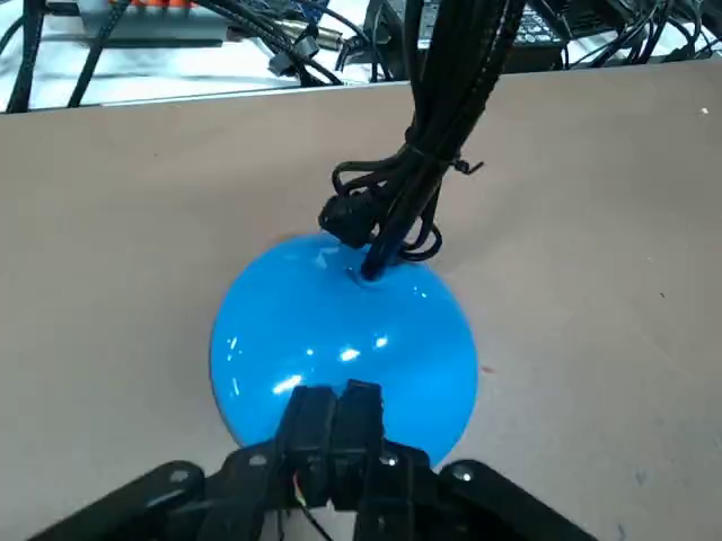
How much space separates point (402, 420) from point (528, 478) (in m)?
0.077

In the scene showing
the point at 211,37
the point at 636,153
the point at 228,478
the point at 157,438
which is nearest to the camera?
the point at 228,478

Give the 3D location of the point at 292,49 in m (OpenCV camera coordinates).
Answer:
(-0.052, -0.163, 0.312)

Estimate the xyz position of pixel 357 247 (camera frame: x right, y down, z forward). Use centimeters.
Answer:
(-0.4, -1.4, 21.6)

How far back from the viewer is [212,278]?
0.231 m

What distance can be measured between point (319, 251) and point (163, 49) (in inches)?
8.21

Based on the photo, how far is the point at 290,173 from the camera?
0.281m

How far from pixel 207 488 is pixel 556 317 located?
0.805 ft

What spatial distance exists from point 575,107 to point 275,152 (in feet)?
0.985

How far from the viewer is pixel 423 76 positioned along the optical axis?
13.5 centimetres

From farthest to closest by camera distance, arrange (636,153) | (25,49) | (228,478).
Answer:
(636,153)
(25,49)
(228,478)

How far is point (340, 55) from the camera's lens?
0.353 metres

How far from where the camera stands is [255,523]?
79mm

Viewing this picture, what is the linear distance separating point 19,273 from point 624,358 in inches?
13.58

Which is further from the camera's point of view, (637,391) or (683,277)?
(683,277)

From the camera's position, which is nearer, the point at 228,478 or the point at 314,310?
the point at 228,478

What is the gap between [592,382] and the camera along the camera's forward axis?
0.264m

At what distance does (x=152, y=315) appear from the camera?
0.214 meters

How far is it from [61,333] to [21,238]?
57 mm

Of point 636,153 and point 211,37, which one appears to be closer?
point 211,37

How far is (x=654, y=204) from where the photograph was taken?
0.372 m

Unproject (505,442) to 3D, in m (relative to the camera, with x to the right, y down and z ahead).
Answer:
(0.075, 0.089, 0.231)

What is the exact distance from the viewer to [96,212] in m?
0.232
